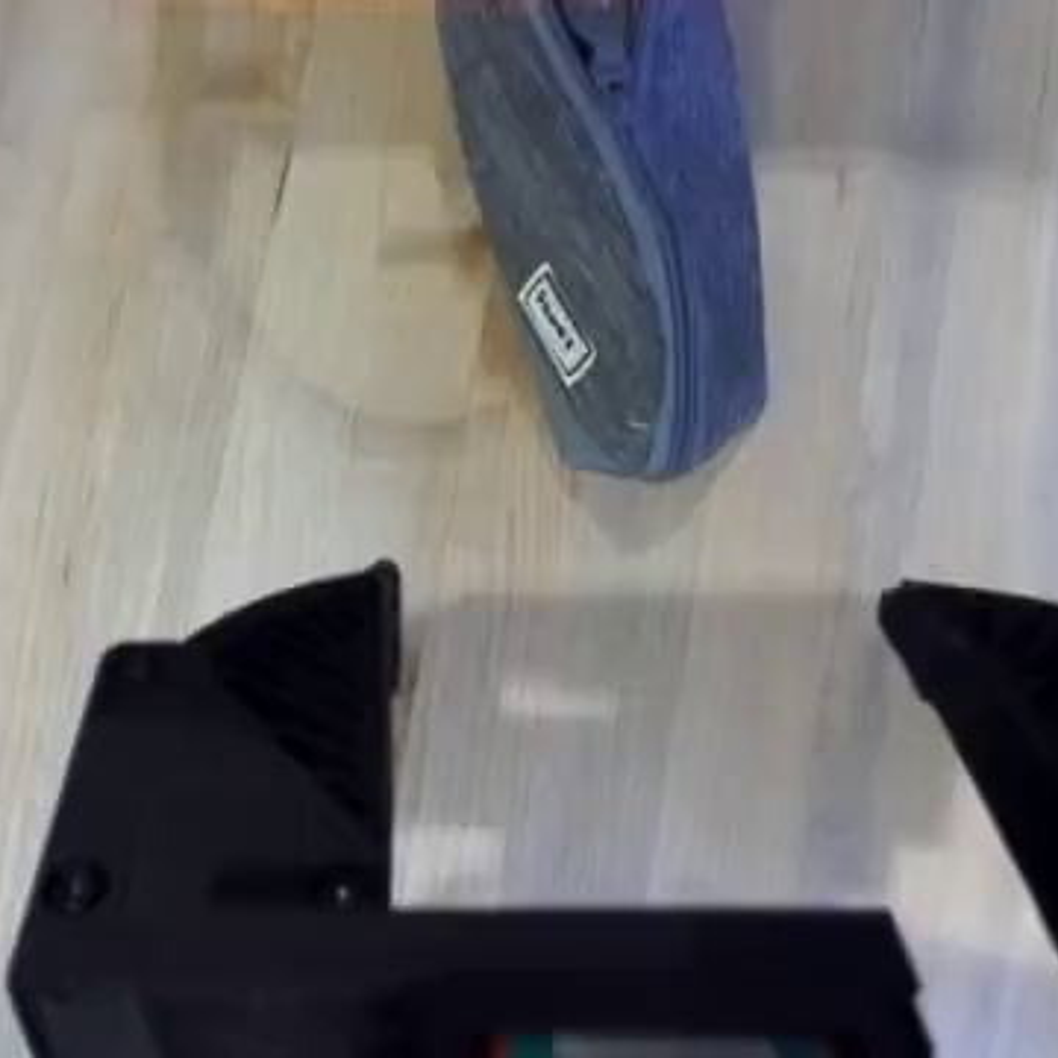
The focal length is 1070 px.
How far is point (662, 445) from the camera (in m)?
0.333
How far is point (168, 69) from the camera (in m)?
0.446
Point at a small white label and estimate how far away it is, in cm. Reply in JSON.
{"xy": [539, 298], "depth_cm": 35.7}
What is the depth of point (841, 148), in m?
0.390
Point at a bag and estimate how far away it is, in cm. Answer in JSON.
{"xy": [592, 77], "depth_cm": 31.0}
